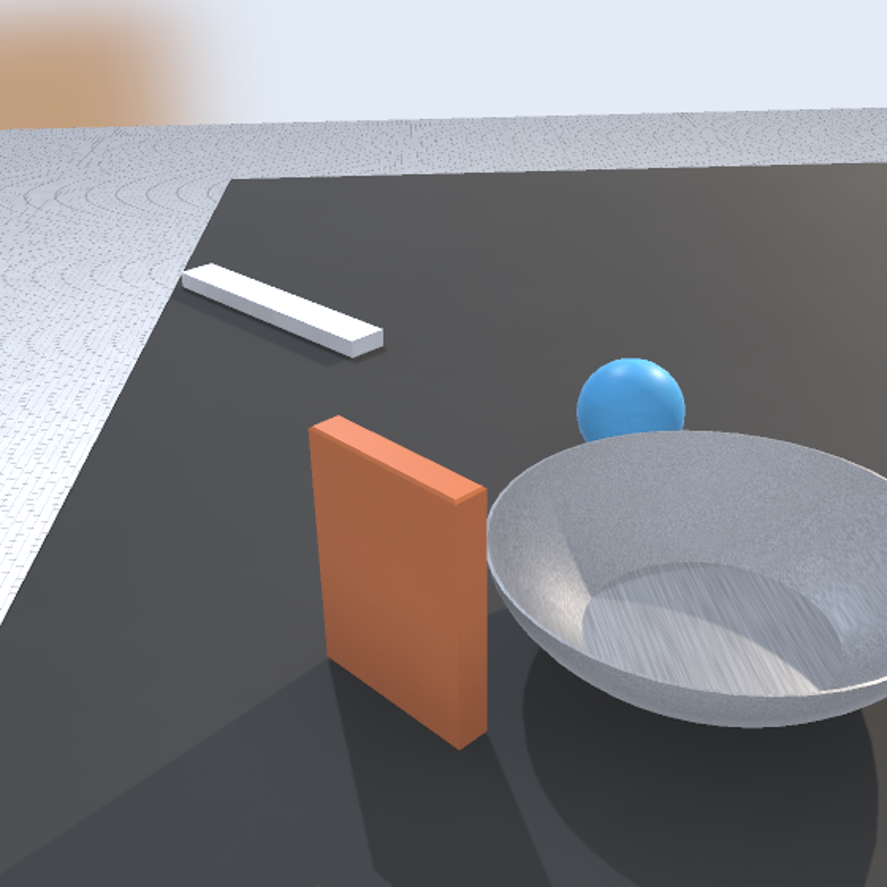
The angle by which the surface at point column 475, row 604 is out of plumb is 0°.
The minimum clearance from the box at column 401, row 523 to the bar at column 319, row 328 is 20.9 centimetres.
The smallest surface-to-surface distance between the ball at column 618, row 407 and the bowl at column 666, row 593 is 3.0 centimetres.
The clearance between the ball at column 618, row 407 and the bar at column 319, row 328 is 13.0 centimetres.
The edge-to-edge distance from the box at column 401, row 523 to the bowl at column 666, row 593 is 1.0 centimetres.
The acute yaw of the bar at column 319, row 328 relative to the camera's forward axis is 44°.
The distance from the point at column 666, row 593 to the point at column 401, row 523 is 10.9 centimetres.
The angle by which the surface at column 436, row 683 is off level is 90°.
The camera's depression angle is 28°.
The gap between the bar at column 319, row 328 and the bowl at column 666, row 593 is 18.0 centimetres.
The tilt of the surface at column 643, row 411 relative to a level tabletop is 63°.
